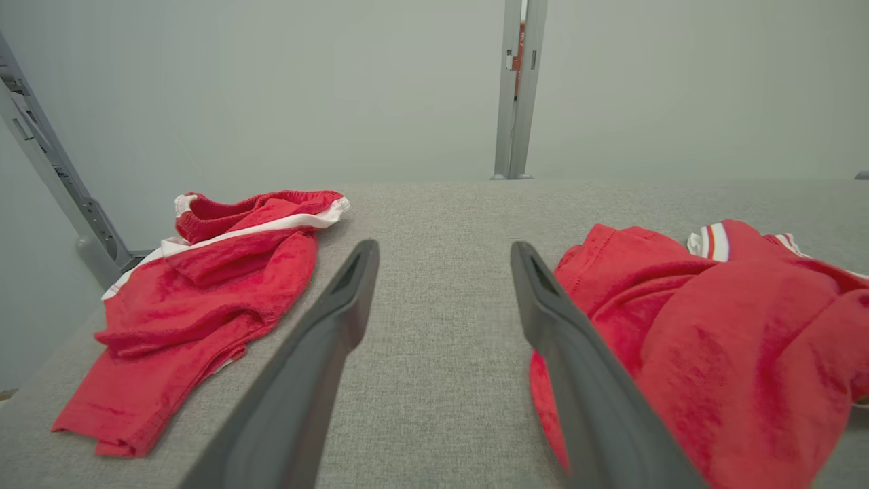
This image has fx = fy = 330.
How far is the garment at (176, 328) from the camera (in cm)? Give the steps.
Physical size ≈ 24.3 cm
Edge pixels: (94, 437), (280, 191)
Apparent size = √((280 − 94)² + (437 − 191)²) = 308 px
Depth = focal length × physical size ÷ apparent size = 330 × 24.3 ÷ 308 = 26.0 cm
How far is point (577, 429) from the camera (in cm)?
6.1
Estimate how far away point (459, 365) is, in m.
0.207
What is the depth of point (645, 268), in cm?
20.9
